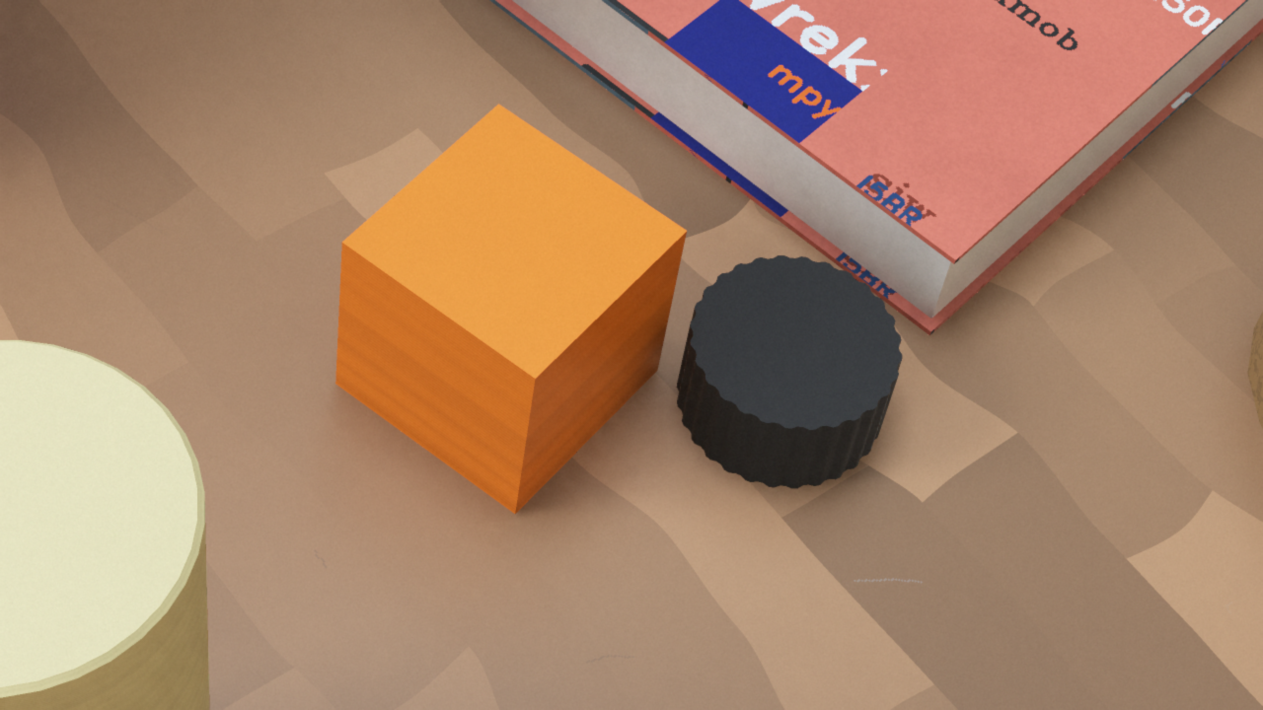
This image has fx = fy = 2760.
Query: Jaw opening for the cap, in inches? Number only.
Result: 1.2
